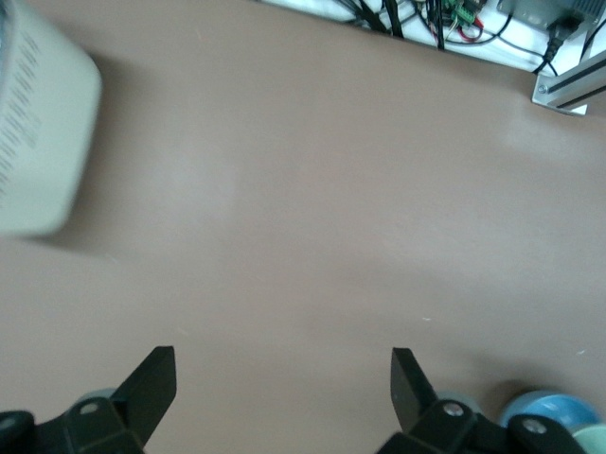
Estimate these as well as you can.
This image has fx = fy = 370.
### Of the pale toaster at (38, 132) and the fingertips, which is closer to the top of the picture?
The pale toaster at (38, 132) is closer to the top edge than the fingertips.

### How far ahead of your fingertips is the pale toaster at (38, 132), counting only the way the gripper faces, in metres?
Something like 0.229 metres.

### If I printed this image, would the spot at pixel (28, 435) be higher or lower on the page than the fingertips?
The spot at pixel (28, 435) is lower in the image.

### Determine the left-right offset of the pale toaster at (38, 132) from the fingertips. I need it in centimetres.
Maybe 27.0 centimetres to the left.

